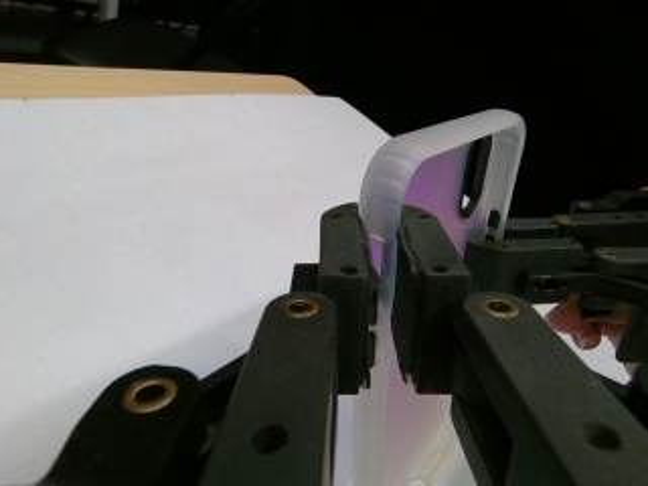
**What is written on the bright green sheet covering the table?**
The sheet is white, and it looks blank.

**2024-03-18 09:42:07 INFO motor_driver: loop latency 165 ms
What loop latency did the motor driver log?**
The logged loop latency was 165 ms.

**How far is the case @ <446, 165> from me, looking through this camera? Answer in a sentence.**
That's 147 millimeters.

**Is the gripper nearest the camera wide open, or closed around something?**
It is closed around the edge of an object.

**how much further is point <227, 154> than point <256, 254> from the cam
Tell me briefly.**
Looks like 85 millimeters.

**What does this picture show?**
A black gripper holds the edge of a translucent, purple-tinted phone case above a white surface, with another black gripper on the right.

